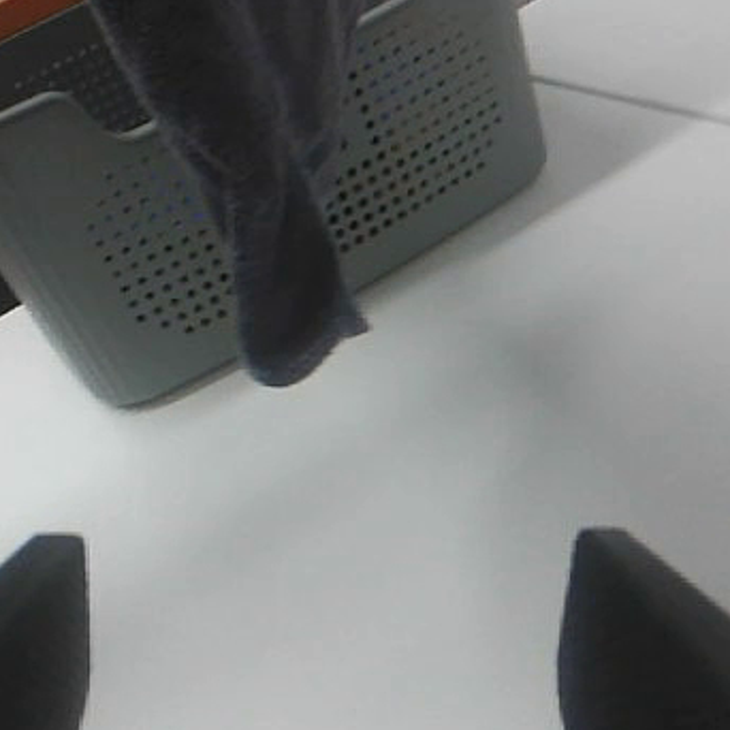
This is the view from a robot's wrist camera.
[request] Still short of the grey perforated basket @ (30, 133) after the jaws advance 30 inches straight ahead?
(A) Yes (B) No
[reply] (B) No
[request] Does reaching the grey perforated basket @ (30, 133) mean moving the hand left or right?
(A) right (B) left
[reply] (B) left
